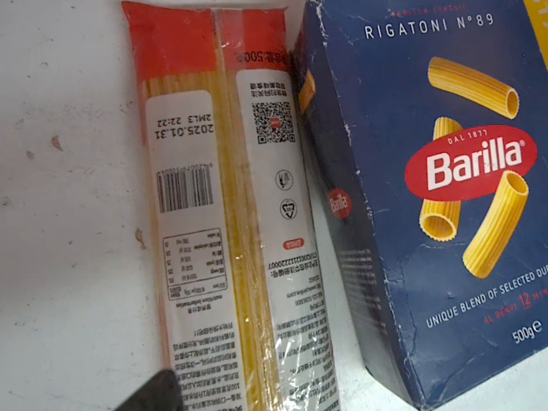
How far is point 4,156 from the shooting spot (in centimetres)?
26.2

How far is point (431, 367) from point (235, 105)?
0.529 ft

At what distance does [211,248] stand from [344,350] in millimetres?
100

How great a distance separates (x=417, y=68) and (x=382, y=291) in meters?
0.112

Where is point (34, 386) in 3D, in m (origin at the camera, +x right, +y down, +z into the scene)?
(-0.108, 0.079, 0.255)

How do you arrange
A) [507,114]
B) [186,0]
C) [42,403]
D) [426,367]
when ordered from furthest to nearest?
[186,0]
[42,403]
[507,114]
[426,367]

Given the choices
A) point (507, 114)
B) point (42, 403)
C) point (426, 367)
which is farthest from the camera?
point (42, 403)

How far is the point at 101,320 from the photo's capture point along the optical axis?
260 mm

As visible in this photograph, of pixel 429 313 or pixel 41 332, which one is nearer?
pixel 429 313

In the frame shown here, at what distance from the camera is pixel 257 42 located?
0.249m

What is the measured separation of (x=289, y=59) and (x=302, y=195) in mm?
85

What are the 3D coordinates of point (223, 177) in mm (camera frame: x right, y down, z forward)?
(-24, -15, 242)

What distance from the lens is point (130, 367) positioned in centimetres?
25.9

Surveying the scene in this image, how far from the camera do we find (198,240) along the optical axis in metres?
0.241

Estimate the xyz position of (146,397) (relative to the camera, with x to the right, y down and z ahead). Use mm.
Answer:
(-23, 34, 97)

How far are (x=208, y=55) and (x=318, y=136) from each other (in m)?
0.073

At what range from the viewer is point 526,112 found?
0.221 m

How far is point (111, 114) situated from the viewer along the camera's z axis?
0.878ft

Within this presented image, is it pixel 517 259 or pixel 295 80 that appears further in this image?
pixel 295 80

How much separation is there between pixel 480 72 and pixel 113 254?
0.732ft

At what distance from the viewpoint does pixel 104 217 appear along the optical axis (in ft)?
0.865

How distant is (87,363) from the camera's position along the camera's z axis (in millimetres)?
257

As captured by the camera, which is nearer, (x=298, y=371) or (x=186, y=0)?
(x=298, y=371)
